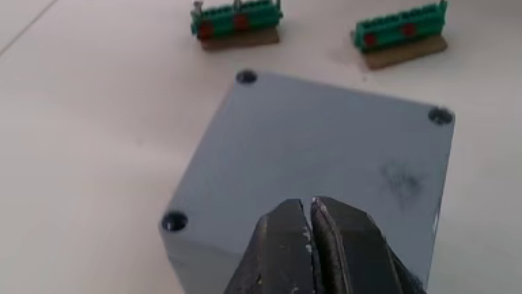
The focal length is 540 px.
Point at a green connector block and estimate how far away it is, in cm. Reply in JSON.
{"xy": [378, 33], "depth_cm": 26.8}
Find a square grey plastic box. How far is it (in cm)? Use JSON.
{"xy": [287, 138], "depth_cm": 17.1}
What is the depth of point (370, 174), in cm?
15.8
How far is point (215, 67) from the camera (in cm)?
28.0
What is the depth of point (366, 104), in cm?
17.8
